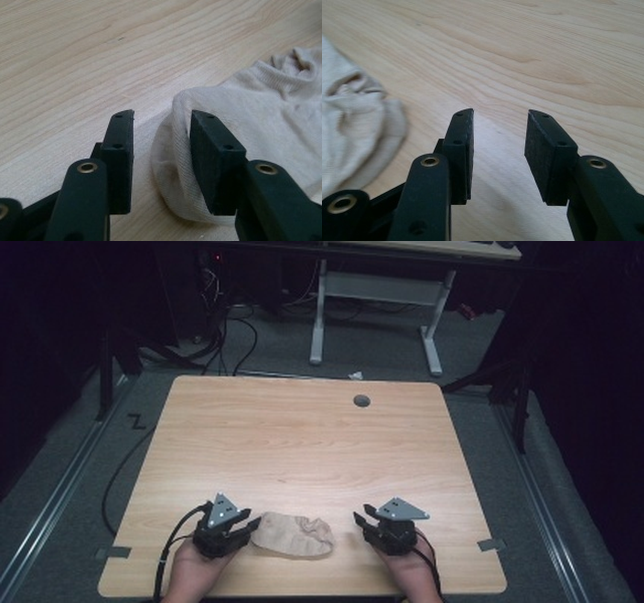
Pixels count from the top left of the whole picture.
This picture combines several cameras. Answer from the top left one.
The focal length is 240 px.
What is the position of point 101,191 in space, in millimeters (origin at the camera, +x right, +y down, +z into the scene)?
(-15, 18, 60)

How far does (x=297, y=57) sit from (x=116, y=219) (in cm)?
19.2

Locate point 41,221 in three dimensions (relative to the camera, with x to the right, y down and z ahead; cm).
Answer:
(-3.3, 2.8, 6.2)

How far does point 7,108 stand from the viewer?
153 mm

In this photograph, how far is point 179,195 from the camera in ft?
0.39

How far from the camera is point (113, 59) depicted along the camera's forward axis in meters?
0.19

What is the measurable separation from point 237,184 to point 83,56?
0.16 meters

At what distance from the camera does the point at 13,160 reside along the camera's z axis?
0.445 ft

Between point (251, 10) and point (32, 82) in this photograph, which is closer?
point (32, 82)

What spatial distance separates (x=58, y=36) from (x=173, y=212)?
167mm

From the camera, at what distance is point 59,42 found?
0.19 m

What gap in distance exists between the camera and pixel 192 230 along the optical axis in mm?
131

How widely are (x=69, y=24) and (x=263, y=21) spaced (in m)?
0.18

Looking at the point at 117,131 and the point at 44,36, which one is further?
the point at 44,36

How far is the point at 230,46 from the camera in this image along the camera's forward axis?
0.21 meters

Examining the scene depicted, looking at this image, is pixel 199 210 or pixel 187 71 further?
pixel 187 71

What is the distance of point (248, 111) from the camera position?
0.17 metres

